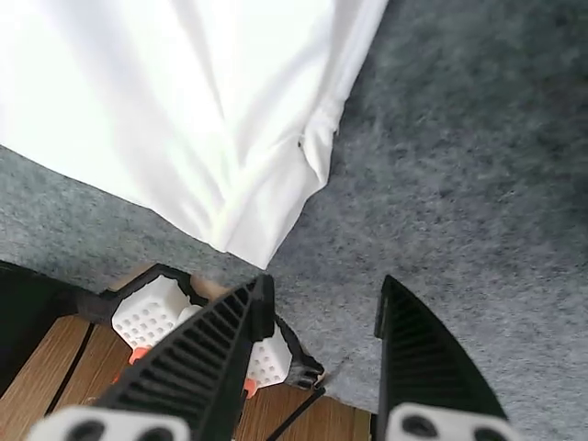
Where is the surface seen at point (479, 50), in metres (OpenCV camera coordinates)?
(0.051, -0.049, 0.120)

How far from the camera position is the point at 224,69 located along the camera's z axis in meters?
0.139

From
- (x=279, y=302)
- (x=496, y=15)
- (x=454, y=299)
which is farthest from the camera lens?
(x=279, y=302)

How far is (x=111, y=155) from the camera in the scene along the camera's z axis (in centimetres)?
17.6

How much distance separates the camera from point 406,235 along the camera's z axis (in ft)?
0.574

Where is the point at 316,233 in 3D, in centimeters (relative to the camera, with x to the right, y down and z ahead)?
(0.6, 0.6, 18.4)

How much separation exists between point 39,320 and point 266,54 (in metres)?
0.222

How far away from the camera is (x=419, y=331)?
0.102 metres

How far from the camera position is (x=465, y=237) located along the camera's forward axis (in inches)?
6.67

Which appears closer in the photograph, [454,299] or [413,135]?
[413,135]

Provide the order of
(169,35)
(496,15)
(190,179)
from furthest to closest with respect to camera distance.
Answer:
(190,179) → (169,35) → (496,15)

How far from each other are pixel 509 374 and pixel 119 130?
0.233 metres

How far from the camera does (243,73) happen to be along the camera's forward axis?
0.138 m

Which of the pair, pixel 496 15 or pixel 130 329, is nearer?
pixel 496 15

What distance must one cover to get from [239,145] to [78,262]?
14.3cm

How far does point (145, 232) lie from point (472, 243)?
15.3 centimetres

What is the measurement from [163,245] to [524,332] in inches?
7.27

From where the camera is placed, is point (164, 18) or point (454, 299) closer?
point (164, 18)

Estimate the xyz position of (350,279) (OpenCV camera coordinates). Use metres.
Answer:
(0.023, 0.029, 0.202)

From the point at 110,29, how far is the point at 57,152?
6.9cm

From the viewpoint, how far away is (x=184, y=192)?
0.595ft

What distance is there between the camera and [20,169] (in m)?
0.194

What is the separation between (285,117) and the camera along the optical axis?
143 millimetres
